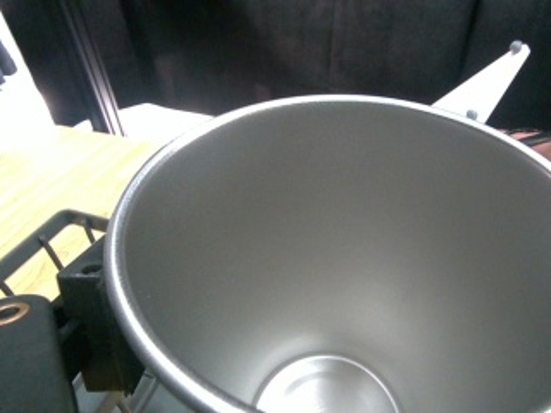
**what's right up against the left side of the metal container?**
a black blocky part, which looks like part of the gripper, is right next to it.

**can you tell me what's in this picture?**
it's a close-up looking down into a big silvery metal container, with black gripper-like parts at the left, a light wooden surface and a dark curtain-like backdrop behind.

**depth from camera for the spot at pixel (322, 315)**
13.7 cm.

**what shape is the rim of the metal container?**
it's round.

